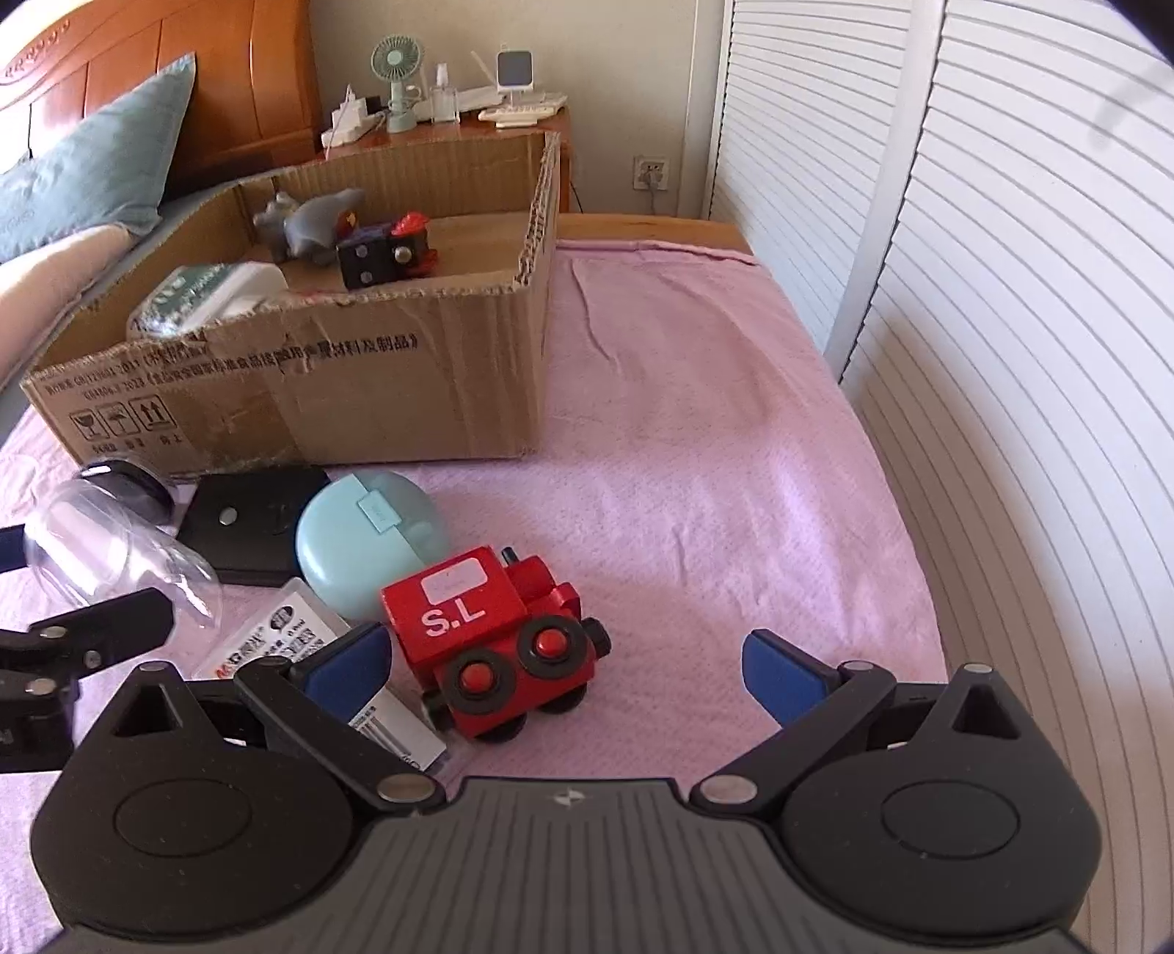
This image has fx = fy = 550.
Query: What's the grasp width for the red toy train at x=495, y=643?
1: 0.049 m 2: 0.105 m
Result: 1
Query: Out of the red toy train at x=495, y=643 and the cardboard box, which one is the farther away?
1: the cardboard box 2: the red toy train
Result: 1
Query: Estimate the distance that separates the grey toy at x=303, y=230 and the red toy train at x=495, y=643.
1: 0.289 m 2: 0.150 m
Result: 1
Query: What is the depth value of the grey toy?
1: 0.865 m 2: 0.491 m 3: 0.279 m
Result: 3
